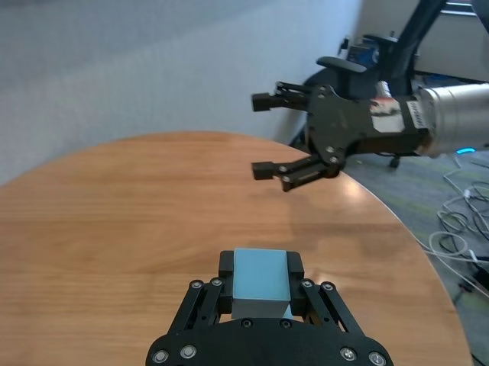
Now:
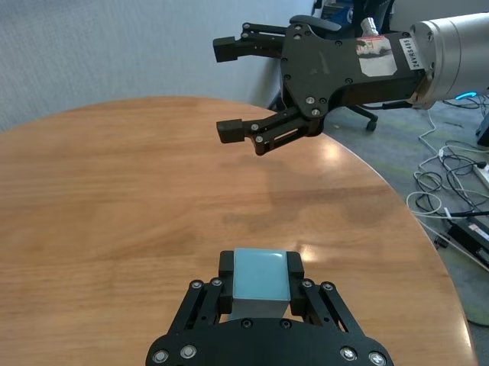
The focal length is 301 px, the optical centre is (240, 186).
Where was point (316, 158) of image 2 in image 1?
[335, 195]
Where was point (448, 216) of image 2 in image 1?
[474, 260]
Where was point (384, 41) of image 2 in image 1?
[394, 103]
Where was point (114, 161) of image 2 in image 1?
[155, 187]
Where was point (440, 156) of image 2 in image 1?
[466, 197]
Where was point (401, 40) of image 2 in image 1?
[409, 103]
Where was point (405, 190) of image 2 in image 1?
[428, 229]
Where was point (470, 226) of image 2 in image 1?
out of view
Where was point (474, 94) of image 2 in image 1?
[472, 150]
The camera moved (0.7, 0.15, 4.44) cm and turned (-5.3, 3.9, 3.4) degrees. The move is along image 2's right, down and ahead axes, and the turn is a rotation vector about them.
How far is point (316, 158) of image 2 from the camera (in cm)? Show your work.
In image 1: (335, 195)
Lens distortion: small
Corrected for the turn = (335, 195) rotated by (5.3, -3.9, -3.4) degrees = (313, 162)
Parallax in y = 162 - 158 = 4 px, too small to triangulate
Estimated depth ~ 39.4 cm
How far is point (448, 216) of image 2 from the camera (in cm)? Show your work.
In image 1: (474, 260)
Lens distortion: small
Corrected for the turn = (474, 260) rotated by (5.3, -3.9, -3.4) degrees = (442, 216)
Parallax in x = 442 - 448 = -6 px, too small to triangulate
Estimated depth ~ 133.0 cm
